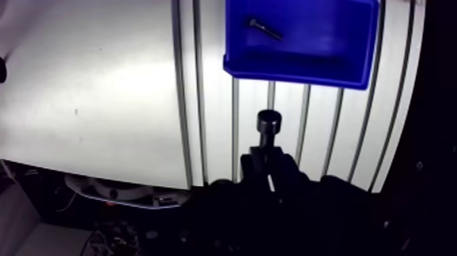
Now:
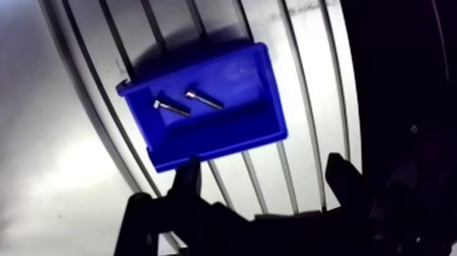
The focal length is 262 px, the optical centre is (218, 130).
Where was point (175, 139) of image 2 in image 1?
[255, 60]
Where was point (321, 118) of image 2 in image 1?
[379, 97]
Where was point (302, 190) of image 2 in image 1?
[337, 162]
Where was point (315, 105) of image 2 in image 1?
[380, 83]
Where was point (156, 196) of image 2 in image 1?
[197, 119]
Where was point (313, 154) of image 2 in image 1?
[361, 129]
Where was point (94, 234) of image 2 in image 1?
[107, 143]
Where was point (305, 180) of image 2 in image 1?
[344, 152]
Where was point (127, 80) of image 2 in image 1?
out of view
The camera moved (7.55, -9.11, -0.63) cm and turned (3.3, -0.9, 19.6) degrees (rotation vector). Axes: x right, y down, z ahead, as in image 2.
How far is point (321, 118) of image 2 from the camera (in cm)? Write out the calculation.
Same point in image 1: (379, 97)
Lens distortion: too large to triangulate
Estimated depth ≈ 33.6 cm
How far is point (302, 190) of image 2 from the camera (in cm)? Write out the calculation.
Same point in image 1: (337, 162)
Lens distortion: too large to triangulate
Estimated depth ≈ 39.2 cm
